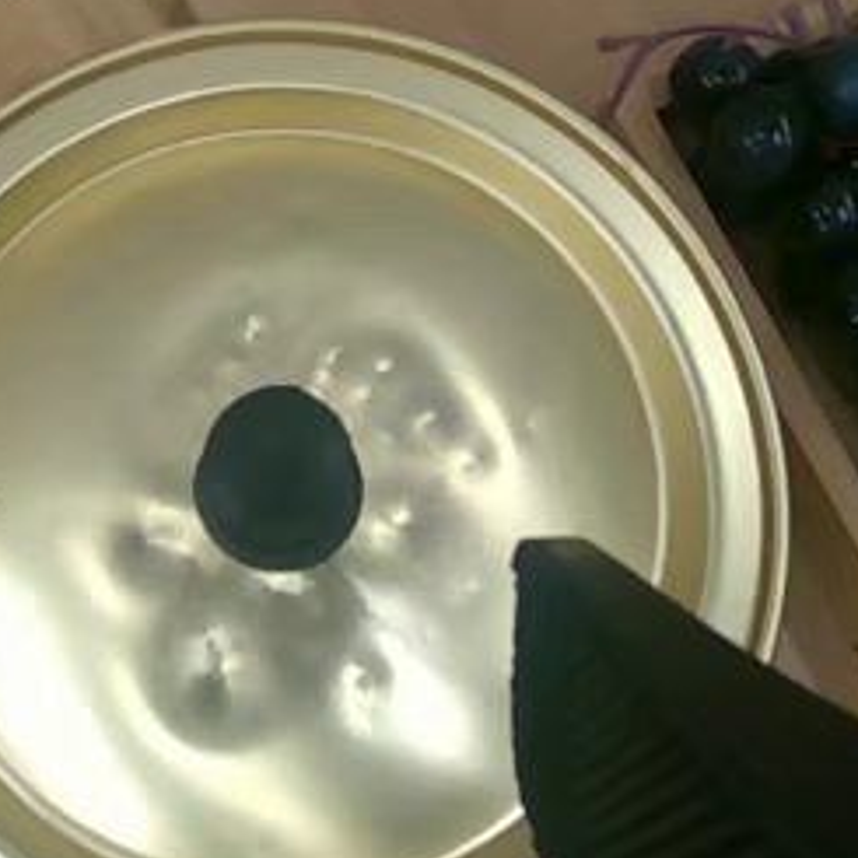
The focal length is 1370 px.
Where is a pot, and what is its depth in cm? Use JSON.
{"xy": [124, 386], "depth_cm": 23.9}
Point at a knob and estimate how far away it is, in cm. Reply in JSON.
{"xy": [278, 474], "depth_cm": 20.7}
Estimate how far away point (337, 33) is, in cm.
25.1
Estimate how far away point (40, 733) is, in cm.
22.7
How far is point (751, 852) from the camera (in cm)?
7.2
